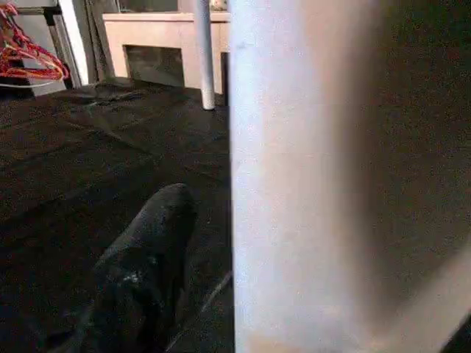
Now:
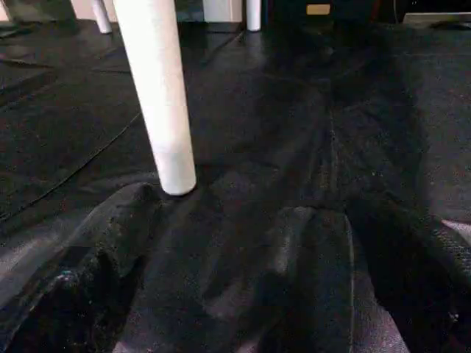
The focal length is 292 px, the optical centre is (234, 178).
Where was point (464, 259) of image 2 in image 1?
on the gripper
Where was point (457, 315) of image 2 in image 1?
on the gripper
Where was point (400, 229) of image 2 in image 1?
on the gripper
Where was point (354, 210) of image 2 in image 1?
on the gripper
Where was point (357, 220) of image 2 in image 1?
on the gripper
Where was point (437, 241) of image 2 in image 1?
on the gripper
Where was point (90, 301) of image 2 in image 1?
on the gripper
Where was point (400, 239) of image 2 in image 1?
on the gripper
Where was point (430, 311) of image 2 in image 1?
on the gripper
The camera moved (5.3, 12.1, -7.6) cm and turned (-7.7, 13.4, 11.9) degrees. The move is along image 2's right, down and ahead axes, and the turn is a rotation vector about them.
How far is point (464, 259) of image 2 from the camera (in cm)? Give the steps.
In image 1: it moves with the camera, so can't triangulate
Depth ~ 6.0 cm
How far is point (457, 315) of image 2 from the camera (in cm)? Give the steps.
In image 1: it moves with the camera, so can't triangulate
Depth ~ 6.0 cm
